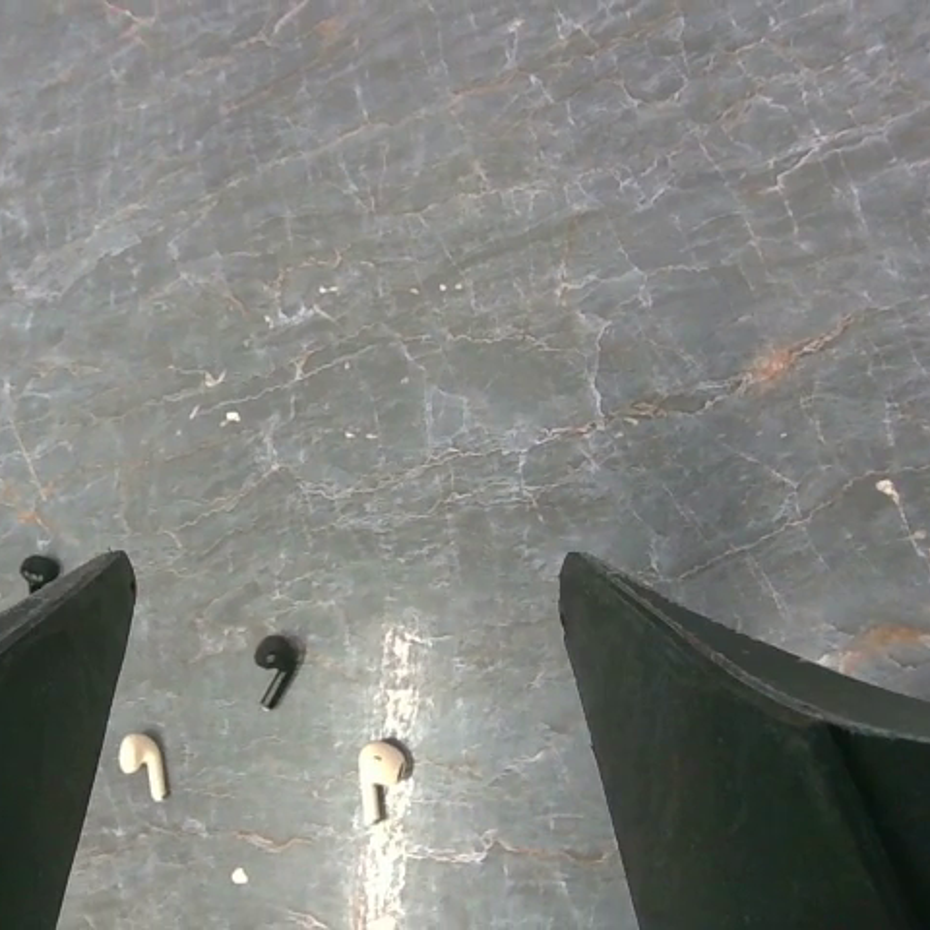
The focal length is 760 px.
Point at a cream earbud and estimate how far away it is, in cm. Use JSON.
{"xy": [140, 750], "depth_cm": 34.0}
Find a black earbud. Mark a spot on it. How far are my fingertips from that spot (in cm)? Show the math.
Where the fingertips would meet: at (344, 572), depth ≈ 14.9 cm
Black earbud: at (274, 653), depth ≈ 32.1 cm
Ahead = object depth - fingertip depth = 32.1 - 14.9 = 17.2 cm
Right of the fingertips ≈ -3.2 cm
Down from the fingertips ≈ 5.9 cm
Total distance = √(ahead² + right² + down²) = √(17.2² + (-3.2)² + 5.9²) = 18.5 cm
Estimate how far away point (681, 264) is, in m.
0.29
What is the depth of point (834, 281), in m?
0.27
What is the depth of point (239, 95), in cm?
41.2
